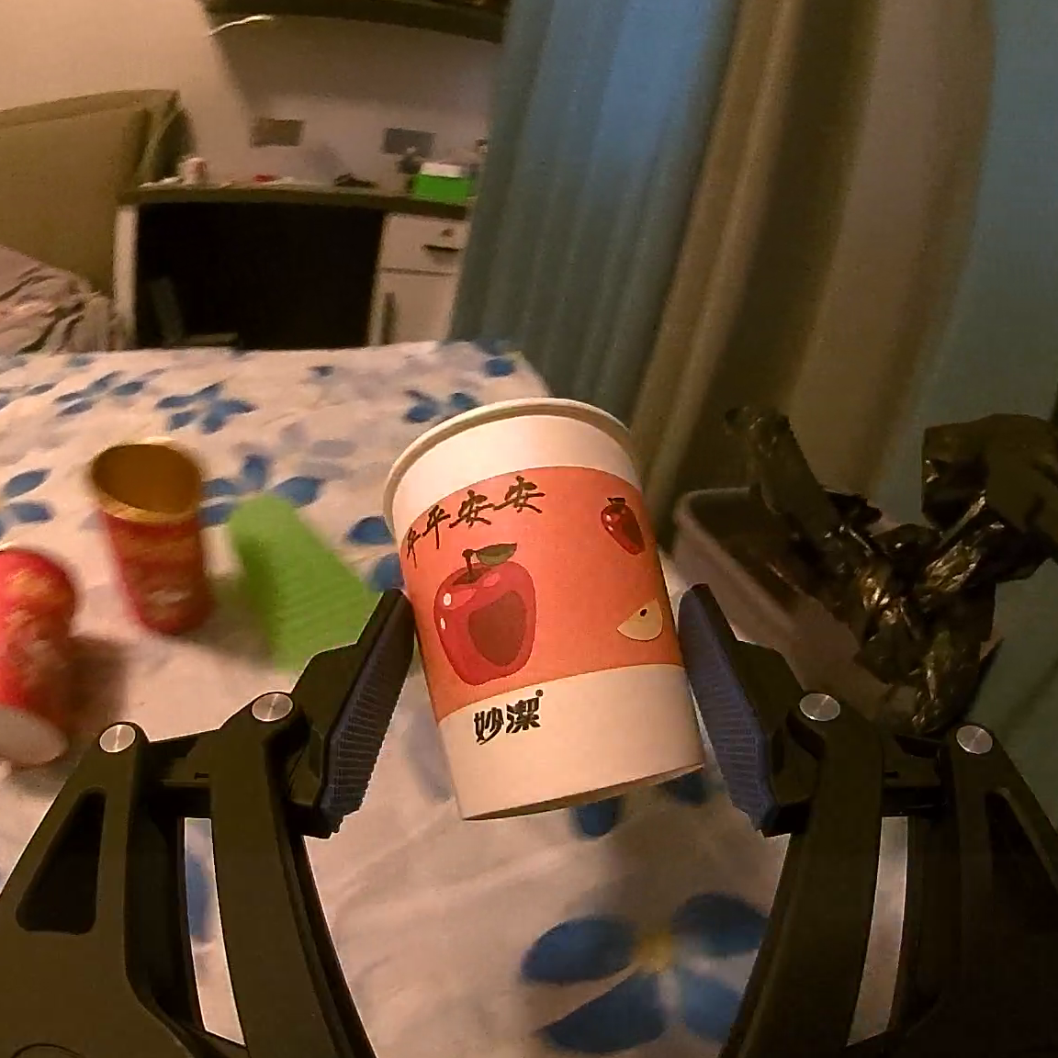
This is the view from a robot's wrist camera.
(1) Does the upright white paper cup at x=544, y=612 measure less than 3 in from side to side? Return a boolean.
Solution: true
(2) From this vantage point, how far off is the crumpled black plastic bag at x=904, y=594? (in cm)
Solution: 16.7 cm
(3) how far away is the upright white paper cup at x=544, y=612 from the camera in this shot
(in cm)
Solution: 9.9 cm
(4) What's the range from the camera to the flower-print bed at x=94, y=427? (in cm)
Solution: 37.0 cm
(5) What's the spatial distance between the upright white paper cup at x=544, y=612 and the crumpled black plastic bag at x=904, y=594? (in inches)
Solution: 5.7 in
